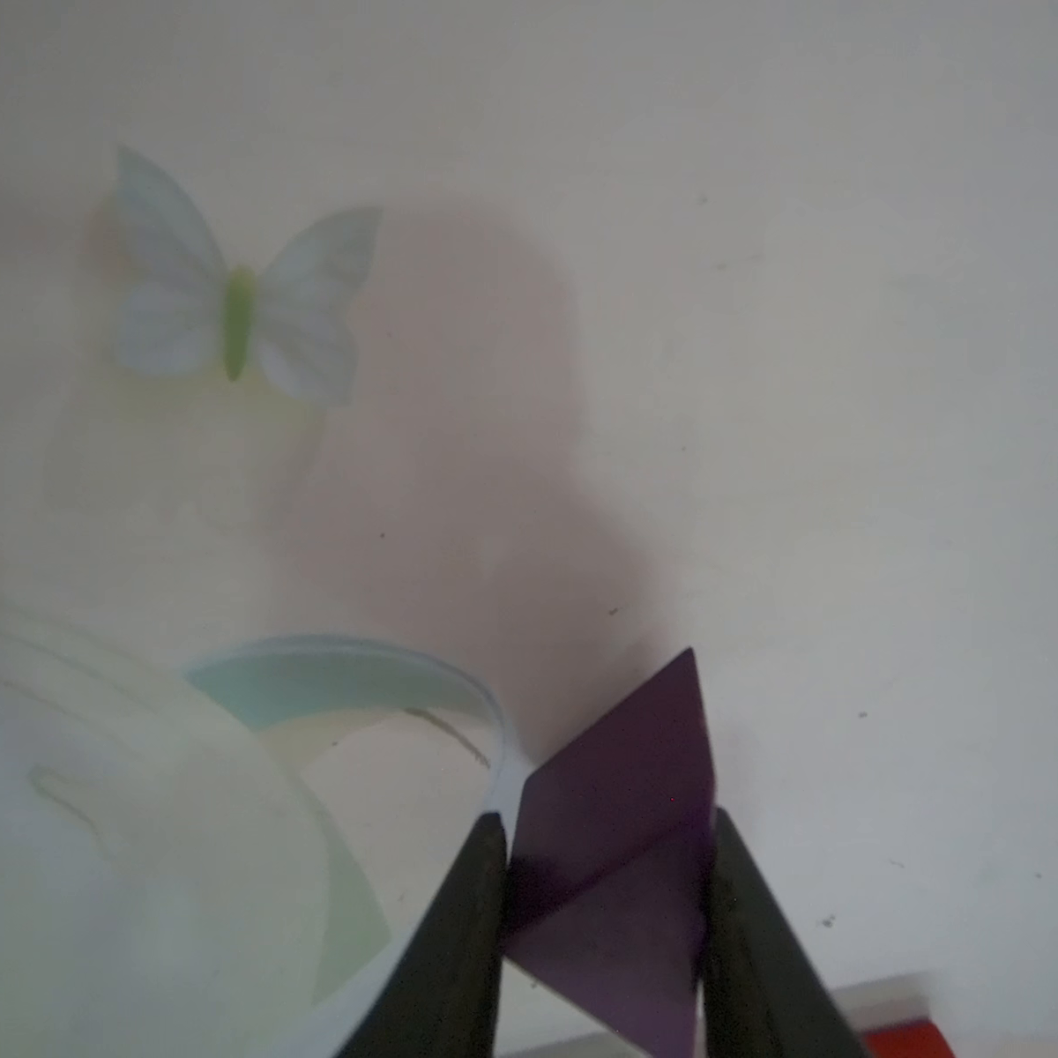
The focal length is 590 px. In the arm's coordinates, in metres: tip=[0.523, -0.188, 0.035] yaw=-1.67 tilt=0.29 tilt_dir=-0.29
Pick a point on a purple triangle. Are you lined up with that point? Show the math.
Purple triangle: at (604, 927)
Going straight down, the gripper lands at: (607, 847)
Gap right in the picture ~ -0.001 m
Gap up in the picture ~ 0.002 m
Picture right, in the arm's axes = (cos(yaw), sin(yaw)) = (cos(-1.67), sin(-1.67)) = (-0.099, -0.995)
Picture up, in the arm's axes = (-sin(yaw), cos(yaw)) = (0.995, -0.099)
Move = gap right * picture right + gap up * picture up = -0.001 * (-0.099, -0.995) + 0.002 * (0.995, -0.099) = (0.002, 0.001) m
Target = tip + move = (0.523, -0.188) + (0.002, 0.001) = (0.525, -0.187) m
Distance to move = sqrt(0.002**2 + 0.001**2) = 0.002 m
Lined up (within 0.02 m)? 0.002 < 0.02, so yes
